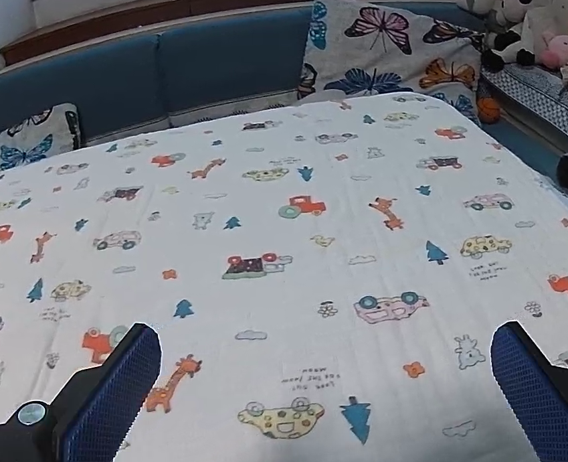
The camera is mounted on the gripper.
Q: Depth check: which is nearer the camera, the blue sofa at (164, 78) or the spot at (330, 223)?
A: The spot at (330, 223).
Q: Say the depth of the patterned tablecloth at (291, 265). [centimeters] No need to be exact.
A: 34 centimeters.
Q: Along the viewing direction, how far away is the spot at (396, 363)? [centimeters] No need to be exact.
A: 25 centimeters.
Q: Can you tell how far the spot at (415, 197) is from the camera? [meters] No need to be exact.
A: 0.40 meters.
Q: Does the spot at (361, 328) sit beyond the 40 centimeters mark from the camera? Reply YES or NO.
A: NO.
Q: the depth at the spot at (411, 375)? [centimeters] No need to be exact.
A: 24 centimeters.
